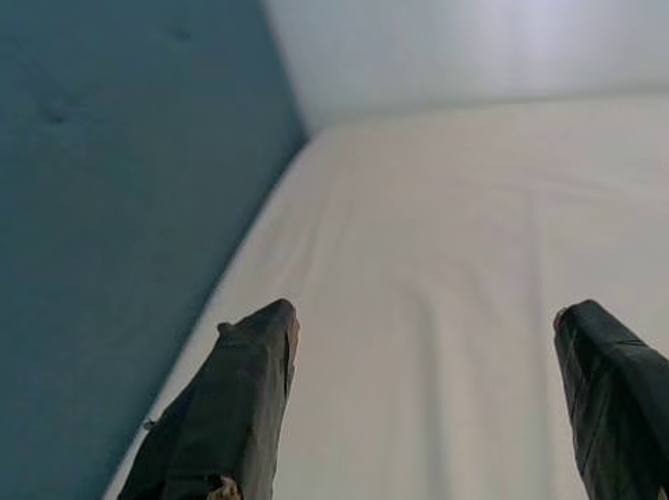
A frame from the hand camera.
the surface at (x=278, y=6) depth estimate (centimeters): 82.3
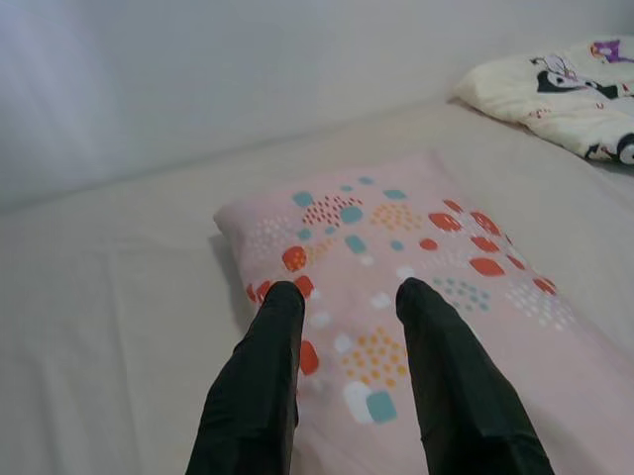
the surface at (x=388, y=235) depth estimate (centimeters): 44.3
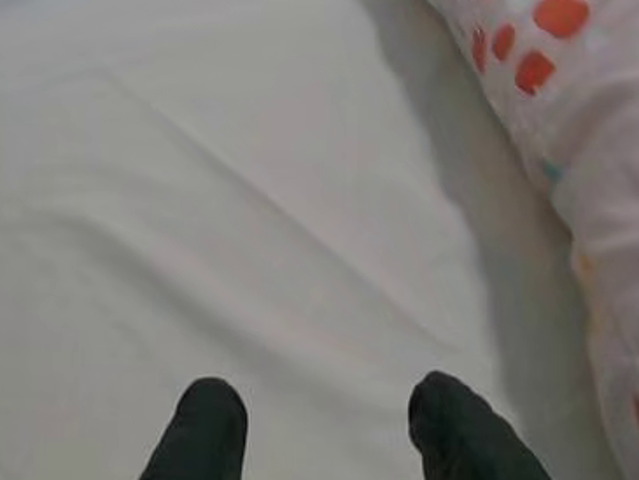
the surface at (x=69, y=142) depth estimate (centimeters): 56.4
